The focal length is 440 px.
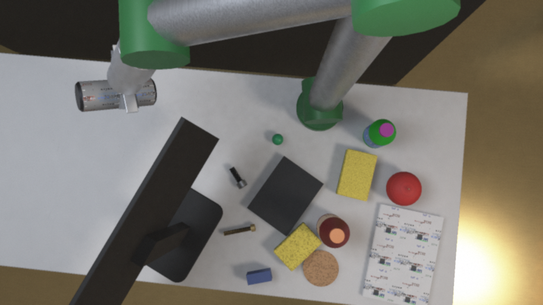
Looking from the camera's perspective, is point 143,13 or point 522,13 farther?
point 522,13

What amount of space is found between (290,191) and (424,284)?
390 millimetres

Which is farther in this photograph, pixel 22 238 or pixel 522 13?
pixel 522 13

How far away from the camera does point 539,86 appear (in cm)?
192.4

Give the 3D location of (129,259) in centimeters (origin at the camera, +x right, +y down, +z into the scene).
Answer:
(-26.2, 19.8, 80.7)

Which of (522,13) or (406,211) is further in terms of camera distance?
(522,13)

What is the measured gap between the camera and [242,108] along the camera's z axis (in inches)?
43.36

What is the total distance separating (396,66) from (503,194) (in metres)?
0.771

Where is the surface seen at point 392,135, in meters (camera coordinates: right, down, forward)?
(0.269, -0.038, 0.969)

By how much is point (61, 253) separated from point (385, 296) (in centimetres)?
80.8

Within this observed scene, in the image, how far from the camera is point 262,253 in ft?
3.526

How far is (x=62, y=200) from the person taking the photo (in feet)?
3.631

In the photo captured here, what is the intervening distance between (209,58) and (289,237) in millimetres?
1029

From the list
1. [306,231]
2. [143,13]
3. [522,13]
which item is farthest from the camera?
[522,13]

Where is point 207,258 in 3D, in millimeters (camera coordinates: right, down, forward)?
(-158, 262, 1080)

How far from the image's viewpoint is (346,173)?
104.8 centimetres

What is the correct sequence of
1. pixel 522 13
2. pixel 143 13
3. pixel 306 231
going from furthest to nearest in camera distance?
pixel 522 13 > pixel 306 231 > pixel 143 13

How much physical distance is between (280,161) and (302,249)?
21.7 centimetres

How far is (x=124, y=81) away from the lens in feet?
2.173

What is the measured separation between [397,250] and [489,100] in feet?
3.917

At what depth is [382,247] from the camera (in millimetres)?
1054

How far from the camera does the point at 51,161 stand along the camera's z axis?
1115mm

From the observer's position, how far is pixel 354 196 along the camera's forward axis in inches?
41.09
